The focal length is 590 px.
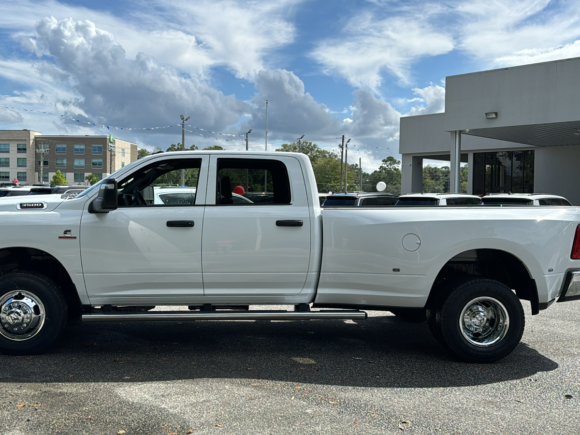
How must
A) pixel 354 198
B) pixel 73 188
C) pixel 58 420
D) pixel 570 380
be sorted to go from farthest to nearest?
pixel 73 188
pixel 354 198
pixel 570 380
pixel 58 420

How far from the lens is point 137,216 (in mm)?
5631

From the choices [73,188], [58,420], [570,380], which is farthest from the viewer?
[73,188]

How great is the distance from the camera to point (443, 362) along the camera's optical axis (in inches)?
232

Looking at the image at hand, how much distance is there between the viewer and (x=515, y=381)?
5368 mm

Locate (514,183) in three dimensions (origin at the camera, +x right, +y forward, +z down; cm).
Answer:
(1240, 3361, -186)

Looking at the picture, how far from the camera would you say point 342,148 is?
66608mm

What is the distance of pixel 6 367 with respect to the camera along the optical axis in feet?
17.3

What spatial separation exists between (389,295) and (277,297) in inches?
43.2

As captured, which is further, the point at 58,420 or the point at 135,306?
the point at 135,306

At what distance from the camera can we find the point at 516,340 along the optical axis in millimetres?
5840

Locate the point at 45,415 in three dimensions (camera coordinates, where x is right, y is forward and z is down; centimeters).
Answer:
(-177, 421, 144)

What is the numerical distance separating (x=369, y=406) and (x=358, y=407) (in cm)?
9

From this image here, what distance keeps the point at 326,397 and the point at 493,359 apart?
6.59ft

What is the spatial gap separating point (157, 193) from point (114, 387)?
2.09 meters

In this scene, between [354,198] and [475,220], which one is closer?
[475,220]

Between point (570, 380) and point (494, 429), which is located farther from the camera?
point (570, 380)

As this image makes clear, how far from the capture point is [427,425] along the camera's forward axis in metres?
4.24

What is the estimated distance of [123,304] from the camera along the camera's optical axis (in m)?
5.74

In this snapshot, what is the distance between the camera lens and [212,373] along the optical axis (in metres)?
5.29

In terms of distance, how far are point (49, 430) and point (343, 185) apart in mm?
72872

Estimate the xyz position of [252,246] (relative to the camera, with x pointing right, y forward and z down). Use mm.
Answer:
(-362, 5692, 282)

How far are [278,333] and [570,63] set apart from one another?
18.4m
